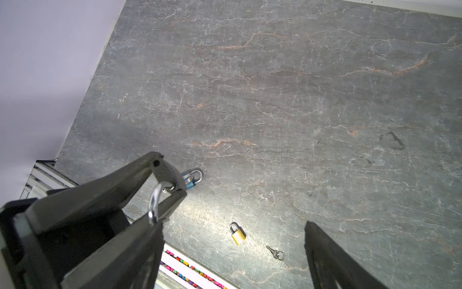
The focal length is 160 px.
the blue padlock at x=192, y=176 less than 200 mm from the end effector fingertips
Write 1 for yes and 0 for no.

0

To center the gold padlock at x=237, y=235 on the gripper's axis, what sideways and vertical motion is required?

right by 12 mm; down by 269 mm

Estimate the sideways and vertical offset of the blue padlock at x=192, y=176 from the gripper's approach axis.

left by 103 mm; down by 184 mm

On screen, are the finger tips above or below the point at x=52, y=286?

above

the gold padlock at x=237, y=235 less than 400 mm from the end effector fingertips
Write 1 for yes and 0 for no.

1

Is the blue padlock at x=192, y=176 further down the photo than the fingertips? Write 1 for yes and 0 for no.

0

